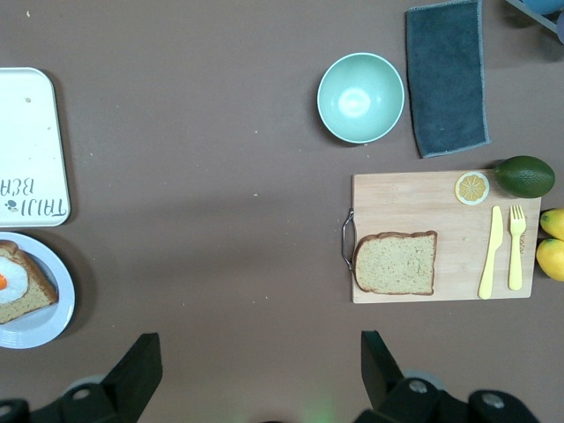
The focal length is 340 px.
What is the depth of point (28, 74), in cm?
55.2
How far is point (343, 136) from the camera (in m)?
0.54
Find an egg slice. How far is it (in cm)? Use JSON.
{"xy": [12, 273], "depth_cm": 57.6}
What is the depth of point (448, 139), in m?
0.58
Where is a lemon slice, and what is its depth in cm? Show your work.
Pixel: (472, 185)
Endpoints: (455, 188), (489, 188)
Apparent size = 489 − 455 = 34 px
Physical size ≈ 5.9 cm
Distance from the camera = focal length × physical size ÷ apparent size = 340 × 5.9 ÷ 34 = 59.0 cm
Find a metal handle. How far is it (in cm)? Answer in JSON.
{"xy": [351, 211], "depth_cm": 60.2}
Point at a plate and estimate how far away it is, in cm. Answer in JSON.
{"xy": [41, 325], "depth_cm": 61.3}
